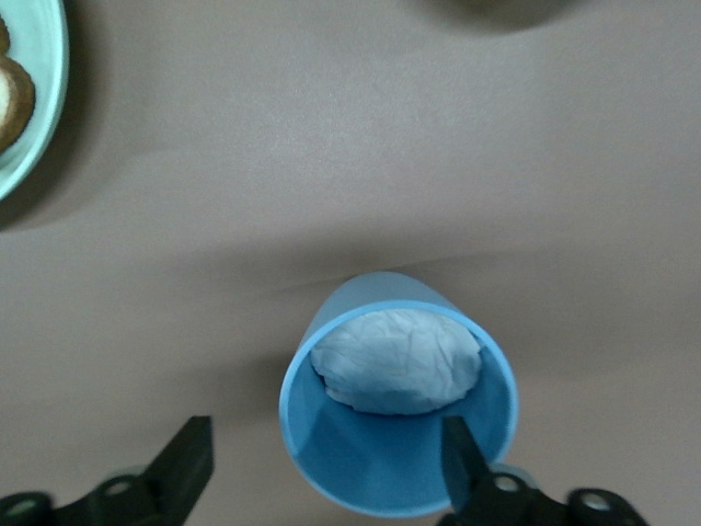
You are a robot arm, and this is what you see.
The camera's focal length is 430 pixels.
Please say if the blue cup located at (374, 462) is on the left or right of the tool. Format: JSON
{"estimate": "right"}

